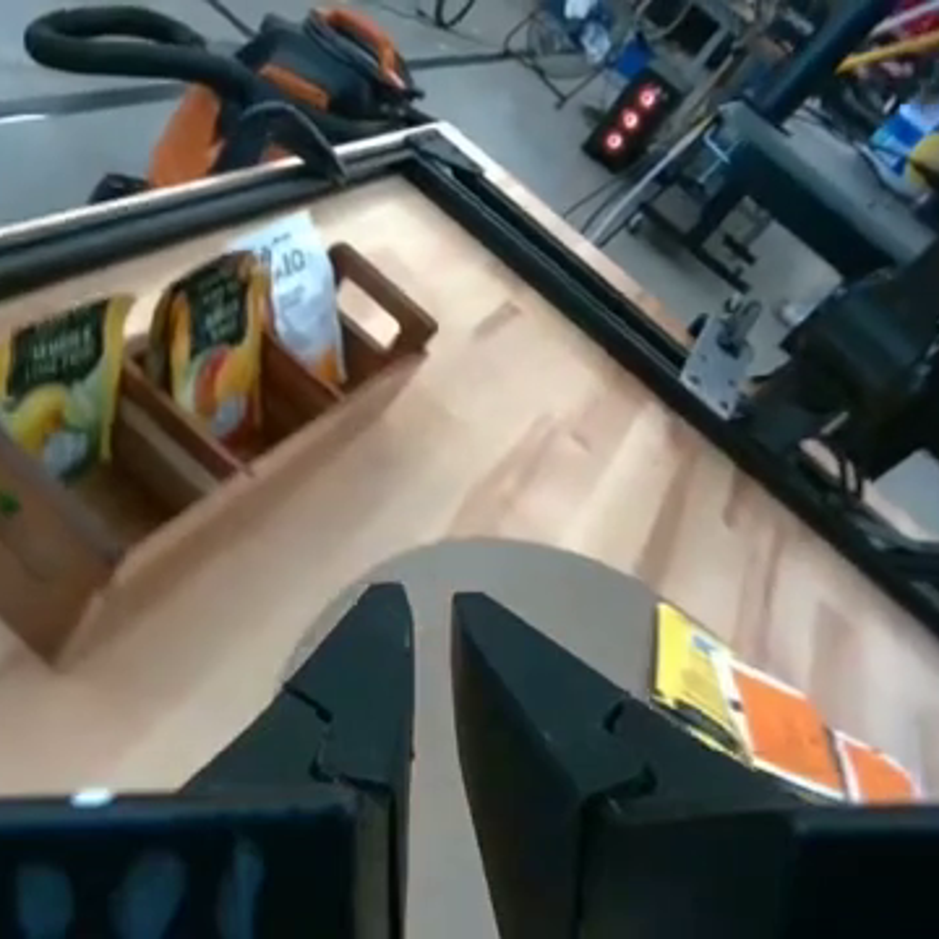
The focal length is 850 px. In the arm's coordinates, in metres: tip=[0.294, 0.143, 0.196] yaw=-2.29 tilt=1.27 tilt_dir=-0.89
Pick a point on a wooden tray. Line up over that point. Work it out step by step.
Wooden tray: at (63, 562)
Spot straight below the gripper: below the image
Gap right in the image ≈ -0.043 m
Gap up in the image ≈ 0.111 m
Image right, in the arm's axes = (cos(yaw), sin(yaw)) = (cos(-2.29), sin(-2.29)) = (-0.659, -0.752)
Image up, in the arm's axes = (-sin(yaw), cos(yaw)) = (0.752, -0.659)
Move = gap right × image right + gap up × image up = -0.043 × (-0.659, -0.752) + 0.111 × (0.752, -0.659) = (0.112, -0.041) m
New position = tip + move = (0.294, 0.143) + (0.112, -0.041) = (0.406, 0.102) m
Distance to move = √(0.112² + (-0.041)²) = 0.119 m
Lined up before moving (within 0.02 m)? 0.119 ≥ 0.02, so no
